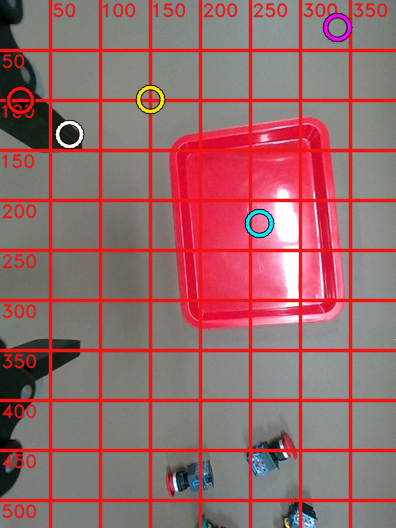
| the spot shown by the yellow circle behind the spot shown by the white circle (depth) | 45 cm |
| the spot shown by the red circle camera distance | 10 cm |
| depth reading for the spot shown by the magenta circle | 54 cm |
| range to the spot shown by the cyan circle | 55 cm |
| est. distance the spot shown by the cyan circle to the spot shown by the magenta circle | 36 cm |
